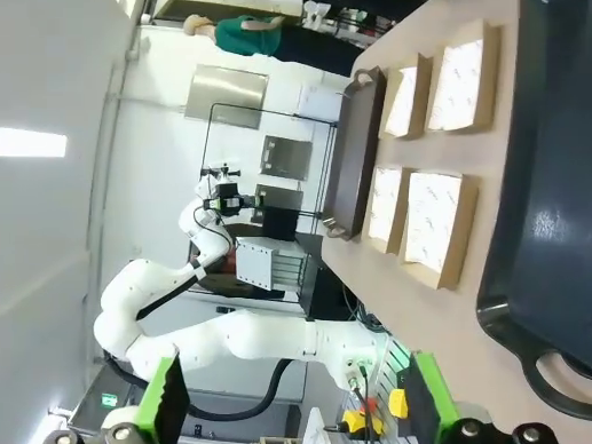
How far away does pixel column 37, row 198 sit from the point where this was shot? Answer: About 2.84 m.
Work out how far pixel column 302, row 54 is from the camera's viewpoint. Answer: About 2.90 m from the camera.
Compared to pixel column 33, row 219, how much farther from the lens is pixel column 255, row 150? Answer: My estimate is 1.82 m.
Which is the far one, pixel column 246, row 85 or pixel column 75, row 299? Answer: Farther: pixel column 246, row 85
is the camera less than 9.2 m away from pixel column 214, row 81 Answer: yes
